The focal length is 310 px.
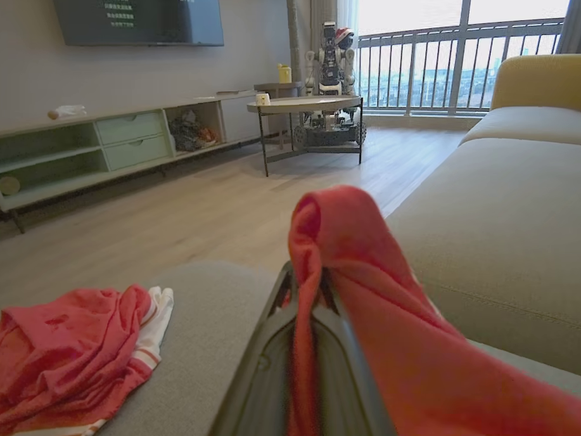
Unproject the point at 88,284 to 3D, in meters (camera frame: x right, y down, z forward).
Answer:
(-0.710, 0.233, 1.115)

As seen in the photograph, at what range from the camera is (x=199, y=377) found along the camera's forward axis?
0.303 meters

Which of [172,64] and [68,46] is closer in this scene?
[68,46]

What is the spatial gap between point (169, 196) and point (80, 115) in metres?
0.603

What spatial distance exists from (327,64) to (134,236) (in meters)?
1.858

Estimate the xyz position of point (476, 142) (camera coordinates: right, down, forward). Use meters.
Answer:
(0.698, -0.285, 1.153)

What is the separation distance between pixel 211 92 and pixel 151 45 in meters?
0.543

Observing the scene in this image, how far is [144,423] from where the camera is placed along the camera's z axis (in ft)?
0.867

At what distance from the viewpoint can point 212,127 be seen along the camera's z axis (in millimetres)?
2272

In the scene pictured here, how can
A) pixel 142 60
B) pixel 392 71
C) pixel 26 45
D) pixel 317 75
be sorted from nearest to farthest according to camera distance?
pixel 26 45, pixel 142 60, pixel 317 75, pixel 392 71

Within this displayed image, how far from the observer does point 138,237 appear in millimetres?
1417

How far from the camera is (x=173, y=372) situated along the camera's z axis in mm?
309

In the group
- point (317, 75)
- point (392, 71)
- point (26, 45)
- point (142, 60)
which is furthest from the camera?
point (392, 71)

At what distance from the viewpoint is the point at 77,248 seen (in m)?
1.369

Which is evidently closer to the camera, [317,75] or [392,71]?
[317,75]

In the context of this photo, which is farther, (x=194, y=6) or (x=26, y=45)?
(x=194, y=6)

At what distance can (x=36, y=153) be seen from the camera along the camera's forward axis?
162.4 cm

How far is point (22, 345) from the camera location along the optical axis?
0.997ft

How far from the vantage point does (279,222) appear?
55.76 inches

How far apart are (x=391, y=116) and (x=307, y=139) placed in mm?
1168

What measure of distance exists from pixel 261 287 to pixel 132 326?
6.65 inches

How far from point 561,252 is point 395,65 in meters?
3.053

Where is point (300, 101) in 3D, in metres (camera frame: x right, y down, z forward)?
(0.065, -0.776, 2.073)
